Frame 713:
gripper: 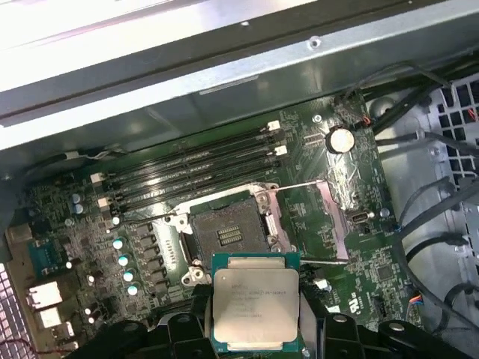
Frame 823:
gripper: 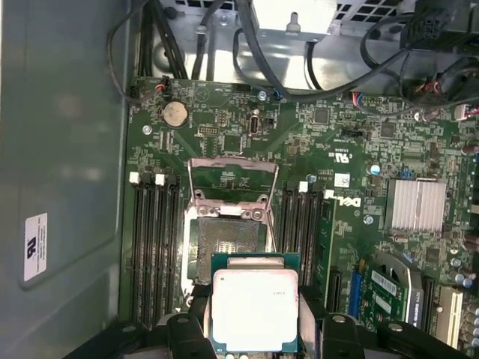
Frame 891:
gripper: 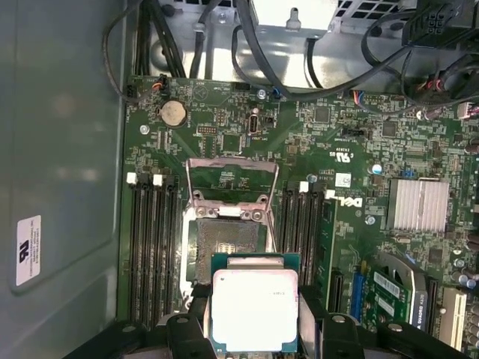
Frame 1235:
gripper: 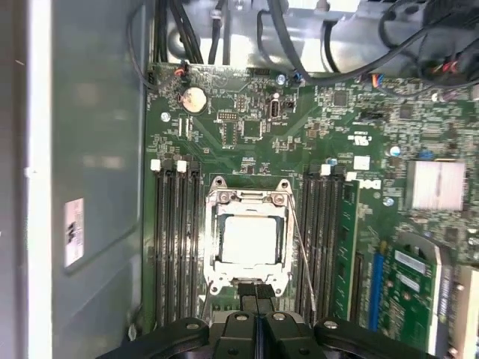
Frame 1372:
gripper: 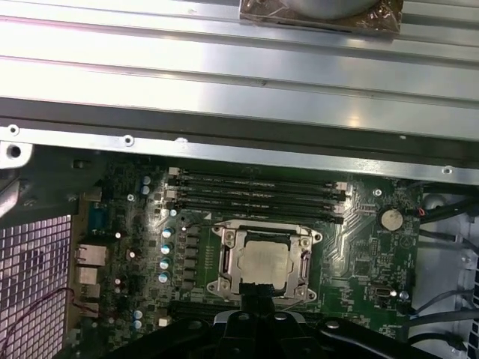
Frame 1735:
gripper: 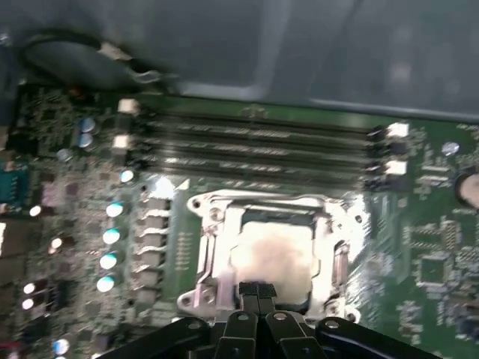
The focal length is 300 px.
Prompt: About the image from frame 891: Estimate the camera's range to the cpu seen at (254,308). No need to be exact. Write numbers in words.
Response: one hundred forty-one millimetres

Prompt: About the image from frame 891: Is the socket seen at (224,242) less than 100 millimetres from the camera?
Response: no

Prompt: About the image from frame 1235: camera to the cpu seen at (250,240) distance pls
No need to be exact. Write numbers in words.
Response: two hundred fifty-two millimetres

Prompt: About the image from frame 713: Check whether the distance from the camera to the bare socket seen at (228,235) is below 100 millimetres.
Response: no

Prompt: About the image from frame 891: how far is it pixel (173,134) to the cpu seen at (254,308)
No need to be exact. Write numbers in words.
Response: one hundred fifty-nine millimetres

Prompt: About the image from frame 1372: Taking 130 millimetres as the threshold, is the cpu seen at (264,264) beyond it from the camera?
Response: yes

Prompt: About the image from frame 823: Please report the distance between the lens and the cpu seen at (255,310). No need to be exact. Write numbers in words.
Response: one hundred forty-two millimetres

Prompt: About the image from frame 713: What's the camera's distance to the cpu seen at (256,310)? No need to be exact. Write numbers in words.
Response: one hundred forty-two millimetres

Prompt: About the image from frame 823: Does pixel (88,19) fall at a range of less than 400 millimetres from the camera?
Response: yes

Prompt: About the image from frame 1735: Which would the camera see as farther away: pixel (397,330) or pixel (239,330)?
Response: pixel (397,330)

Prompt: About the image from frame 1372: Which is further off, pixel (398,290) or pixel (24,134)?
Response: pixel (398,290)

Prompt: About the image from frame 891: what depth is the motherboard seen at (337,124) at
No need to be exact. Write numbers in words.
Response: two hundred fifty-two millimetres

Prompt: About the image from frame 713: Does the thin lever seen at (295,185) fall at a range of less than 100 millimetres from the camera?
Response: no

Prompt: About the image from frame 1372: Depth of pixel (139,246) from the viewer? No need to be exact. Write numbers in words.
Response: two hundred eighty millimetres

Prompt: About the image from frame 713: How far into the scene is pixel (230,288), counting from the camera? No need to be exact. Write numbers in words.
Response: one hundred forty-two millimetres

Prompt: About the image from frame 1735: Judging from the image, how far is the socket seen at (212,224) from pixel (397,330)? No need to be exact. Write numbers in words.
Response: one hundred twenty-three millimetres

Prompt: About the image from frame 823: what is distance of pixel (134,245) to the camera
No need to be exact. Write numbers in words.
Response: two hundred fifty-three millimetres

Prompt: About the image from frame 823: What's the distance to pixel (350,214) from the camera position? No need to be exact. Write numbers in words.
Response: two hundred fifty-nine millimetres

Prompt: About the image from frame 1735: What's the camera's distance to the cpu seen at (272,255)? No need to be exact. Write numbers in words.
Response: one hundred sixty-five millimetres

